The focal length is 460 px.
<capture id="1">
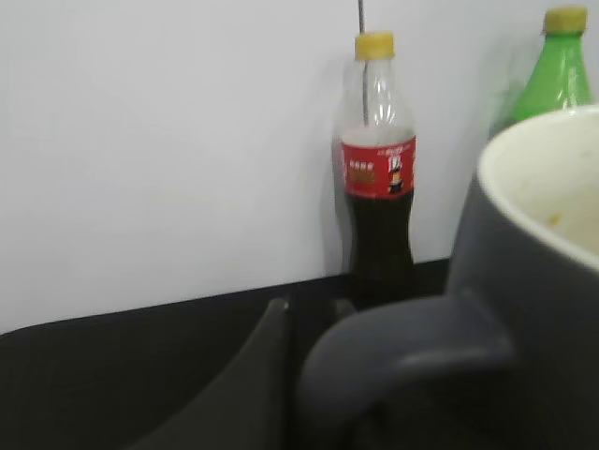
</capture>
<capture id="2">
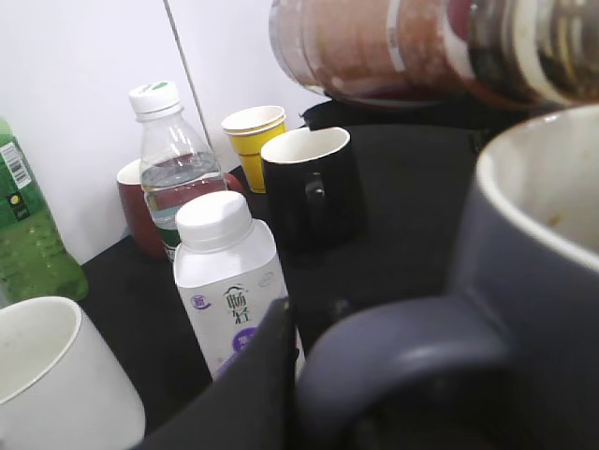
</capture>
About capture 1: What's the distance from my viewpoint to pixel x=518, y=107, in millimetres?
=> Approx. 390 millimeters
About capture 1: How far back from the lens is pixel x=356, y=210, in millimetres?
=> Approx. 386 millimeters
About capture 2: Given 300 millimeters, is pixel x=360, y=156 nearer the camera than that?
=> No
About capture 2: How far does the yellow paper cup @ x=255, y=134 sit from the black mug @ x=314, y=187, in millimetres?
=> Approx. 144 millimeters
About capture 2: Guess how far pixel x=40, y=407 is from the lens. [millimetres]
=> Approx. 205 millimeters
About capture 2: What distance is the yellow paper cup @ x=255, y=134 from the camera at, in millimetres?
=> Approx. 473 millimeters
